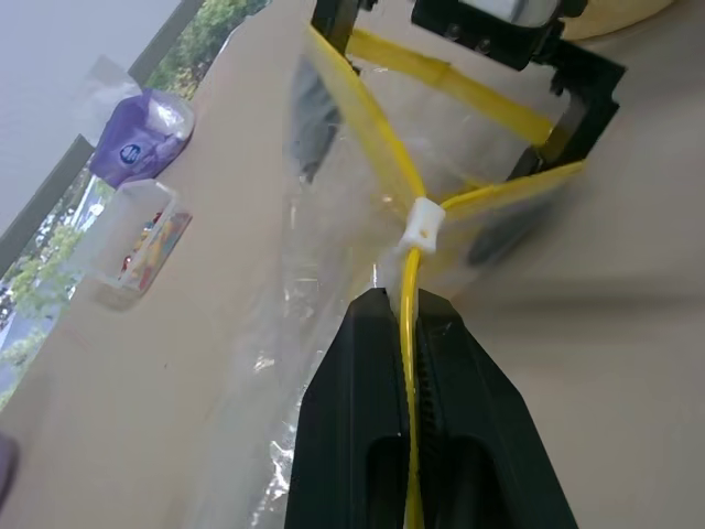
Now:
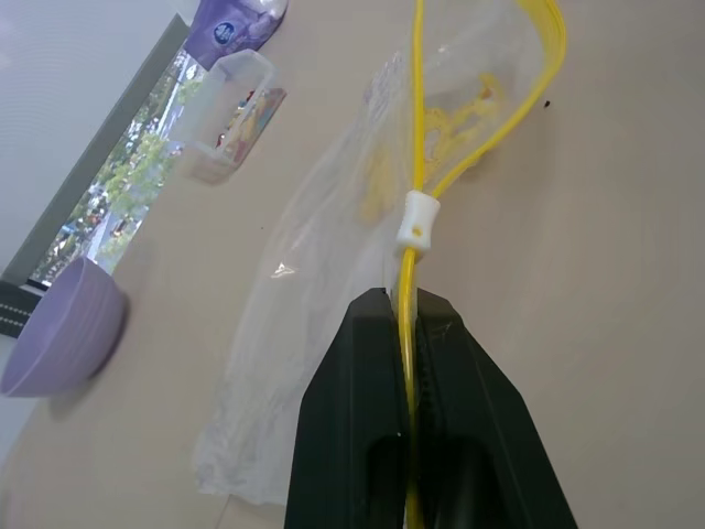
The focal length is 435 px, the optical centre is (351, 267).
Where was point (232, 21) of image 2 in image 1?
[139, 143]
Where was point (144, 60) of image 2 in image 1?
[48, 174]
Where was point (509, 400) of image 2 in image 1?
on the gripper
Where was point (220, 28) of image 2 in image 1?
[127, 149]
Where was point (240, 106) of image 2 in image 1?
[147, 227]
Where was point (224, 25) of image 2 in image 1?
[130, 147]
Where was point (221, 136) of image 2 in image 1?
[127, 259]
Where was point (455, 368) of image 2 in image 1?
on the gripper
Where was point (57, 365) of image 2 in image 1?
out of view
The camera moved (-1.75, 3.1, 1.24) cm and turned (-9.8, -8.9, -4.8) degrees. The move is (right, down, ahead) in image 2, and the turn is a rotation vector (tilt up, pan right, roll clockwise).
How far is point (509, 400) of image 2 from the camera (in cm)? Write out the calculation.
Match in image 1: it moves with the camera, so can't triangulate
Depth ~ 6.3 cm
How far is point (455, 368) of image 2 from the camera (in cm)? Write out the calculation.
Match in image 1: it moves with the camera, so can't triangulate
Depth ~ 6.5 cm
